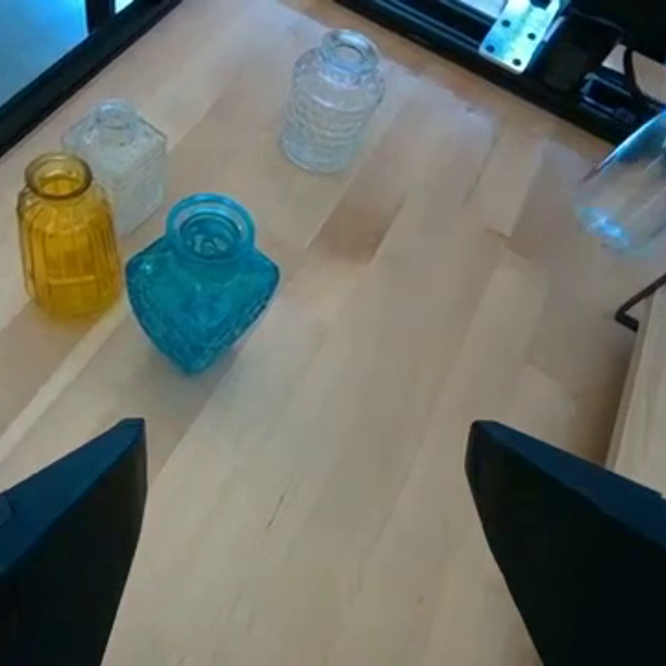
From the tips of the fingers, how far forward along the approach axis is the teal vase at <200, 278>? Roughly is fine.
22 centimetres ahead.
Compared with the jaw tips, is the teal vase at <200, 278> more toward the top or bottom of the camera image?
The teal vase at <200, 278> is nearer the top of the camera image than the jaw tips.
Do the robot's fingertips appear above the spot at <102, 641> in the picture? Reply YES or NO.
YES.
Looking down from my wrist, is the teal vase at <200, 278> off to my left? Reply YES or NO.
YES
